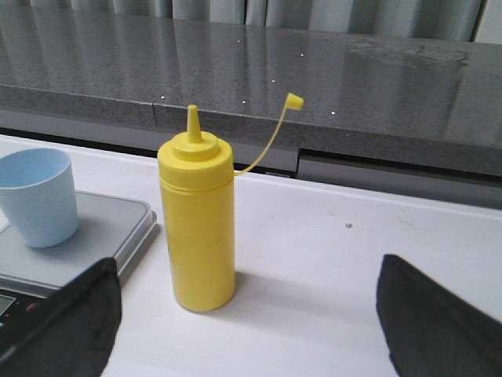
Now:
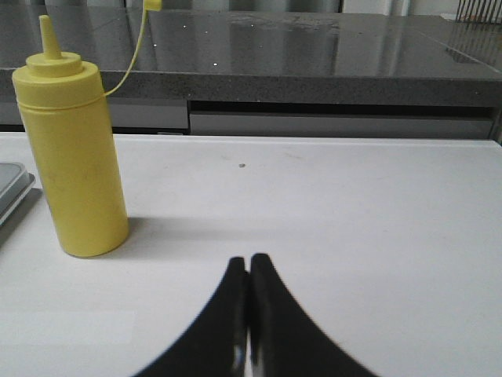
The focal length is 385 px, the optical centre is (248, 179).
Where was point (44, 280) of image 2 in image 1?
[158, 331]
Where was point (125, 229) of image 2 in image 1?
[232, 289]
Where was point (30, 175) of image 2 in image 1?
[153, 213]
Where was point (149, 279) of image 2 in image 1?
[251, 351]
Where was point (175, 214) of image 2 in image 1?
[278, 275]
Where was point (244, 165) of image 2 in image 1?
[351, 225]
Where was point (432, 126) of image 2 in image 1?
out of view
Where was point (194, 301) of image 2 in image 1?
out of view
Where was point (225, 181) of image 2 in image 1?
[330, 242]
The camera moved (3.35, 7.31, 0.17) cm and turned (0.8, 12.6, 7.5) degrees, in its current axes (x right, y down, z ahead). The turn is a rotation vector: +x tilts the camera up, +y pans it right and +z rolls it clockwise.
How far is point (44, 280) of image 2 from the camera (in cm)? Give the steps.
Match in image 1: (158, 331)
Lens distortion: small
With the camera's turn undone = (158, 331) rotated by (-0.8, -12.6, -7.5) degrees = (85, 366)
Disparity in y = 366 - 280 = 86 px
Pixels from centre = 366 - 179 = 187 px
Depth = (focal length * move down - pixels from centre * move ahead) / disparity = (385 * 7.31 - 187 * 0.17) / 86 = (2814.35 - 31.79) / 86 = 2782.56 / 86 = 32.4 cm
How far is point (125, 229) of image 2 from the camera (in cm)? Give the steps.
Match in image 1: (232, 289)
Lens distortion: small
With the camera's turn undone = (232, 289) rotated by (-0.8, -12.6, -7.5) degrees = (161, 305)
Disparity in y = 305 - 229 = 76 px
Pixels from centre = 305 - 179 = 126 px
Depth = (focal length * move down - pixels from centre * move ahead) / disparity = (385 * 7.31 - 126 * 0.17) / 76 = (2814.35 - 21.42) / 76 = 2792.93 / 76 = 36.7 cm
